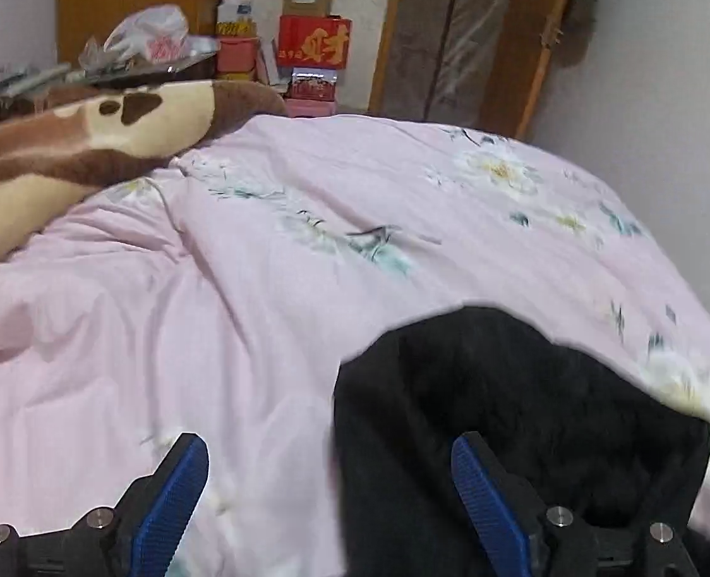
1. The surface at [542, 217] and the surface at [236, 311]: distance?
20.5 inches
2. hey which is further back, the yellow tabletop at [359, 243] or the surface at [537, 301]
Can't see any yellow tabletop
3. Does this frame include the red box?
Yes
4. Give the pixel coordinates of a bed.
[274, 302]
